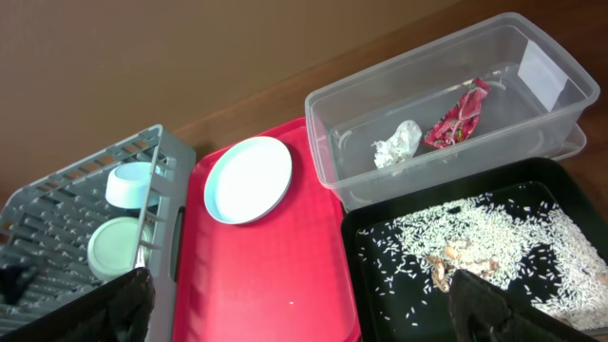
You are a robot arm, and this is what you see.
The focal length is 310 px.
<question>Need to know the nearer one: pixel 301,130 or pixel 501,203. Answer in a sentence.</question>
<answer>Between pixel 301,130 and pixel 501,203, the one that comes first in depth is pixel 501,203.</answer>
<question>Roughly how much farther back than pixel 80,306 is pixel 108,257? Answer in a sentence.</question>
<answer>Taking pixel 80,306 as the reference, pixel 108,257 is farther away by 42.4 centimeters.</answer>
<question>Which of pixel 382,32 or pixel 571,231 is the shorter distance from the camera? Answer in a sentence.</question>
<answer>Comparing how far pixel 382,32 and pixel 571,231 are from the camera, the nearer is pixel 571,231.</answer>
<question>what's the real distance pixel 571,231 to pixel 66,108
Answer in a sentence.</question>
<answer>Taking depth into account, pixel 571,231 and pixel 66,108 are 95.5 centimeters apart.</answer>
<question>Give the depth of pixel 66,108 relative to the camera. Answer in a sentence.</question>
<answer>Looking through the camera, pixel 66,108 is about 71.3 centimeters away.</answer>
